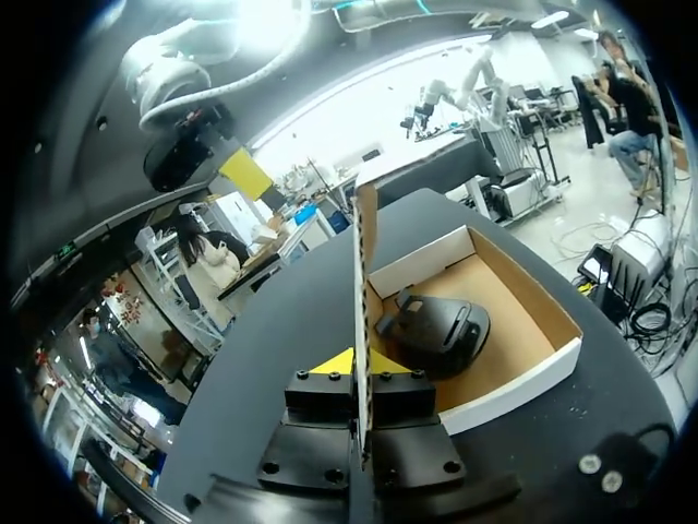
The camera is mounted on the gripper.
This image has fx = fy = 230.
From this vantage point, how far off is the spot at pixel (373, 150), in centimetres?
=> Approximately 416.3 centimetres.
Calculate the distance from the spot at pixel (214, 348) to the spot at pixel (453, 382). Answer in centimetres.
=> Approximately 346.2 centimetres.
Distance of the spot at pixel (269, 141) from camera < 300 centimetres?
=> No.
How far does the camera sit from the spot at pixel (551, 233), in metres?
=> Approximately 1.118 metres.
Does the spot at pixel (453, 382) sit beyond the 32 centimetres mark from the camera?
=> No.
